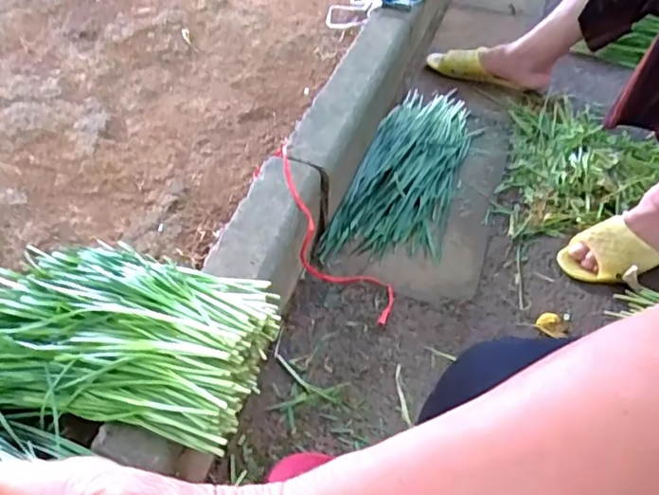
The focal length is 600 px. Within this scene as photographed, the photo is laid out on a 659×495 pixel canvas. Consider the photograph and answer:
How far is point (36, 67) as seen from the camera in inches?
42.80

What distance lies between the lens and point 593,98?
1.217 m

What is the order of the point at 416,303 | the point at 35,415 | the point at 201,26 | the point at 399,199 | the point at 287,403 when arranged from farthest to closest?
the point at 201,26 → the point at 399,199 → the point at 416,303 → the point at 287,403 → the point at 35,415

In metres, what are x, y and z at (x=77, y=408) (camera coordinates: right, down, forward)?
(-0.254, 0.161, 0.601)

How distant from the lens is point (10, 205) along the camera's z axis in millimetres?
859

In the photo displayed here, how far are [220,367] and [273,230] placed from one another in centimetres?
25.6

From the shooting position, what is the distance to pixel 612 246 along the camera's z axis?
94.2 centimetres

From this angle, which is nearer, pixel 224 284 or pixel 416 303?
pixel 224 284

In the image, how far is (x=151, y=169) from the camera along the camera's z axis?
3.128 ft

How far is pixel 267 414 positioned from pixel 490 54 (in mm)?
862

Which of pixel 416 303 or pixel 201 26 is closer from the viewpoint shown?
pixel 416 303

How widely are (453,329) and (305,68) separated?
0.614 metres

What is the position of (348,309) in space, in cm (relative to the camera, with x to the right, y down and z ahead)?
(3.0, 9.4, 91.0)

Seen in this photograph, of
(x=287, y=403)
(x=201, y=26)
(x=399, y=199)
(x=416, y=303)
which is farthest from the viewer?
(x=201, y=26)

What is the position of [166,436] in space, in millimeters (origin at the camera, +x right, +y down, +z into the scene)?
(-164, 190, 601)

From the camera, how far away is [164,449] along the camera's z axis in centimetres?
60.7

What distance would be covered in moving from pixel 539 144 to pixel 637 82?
377 millimetres

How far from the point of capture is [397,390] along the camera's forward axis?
813 millimetres

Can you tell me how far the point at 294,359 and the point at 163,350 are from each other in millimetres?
276

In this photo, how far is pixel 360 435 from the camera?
0.761 meters

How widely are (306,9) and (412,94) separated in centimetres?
29.3

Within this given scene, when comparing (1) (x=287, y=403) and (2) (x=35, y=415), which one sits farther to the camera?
(1) (x=287, y=403)

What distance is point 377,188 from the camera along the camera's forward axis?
103.3cm
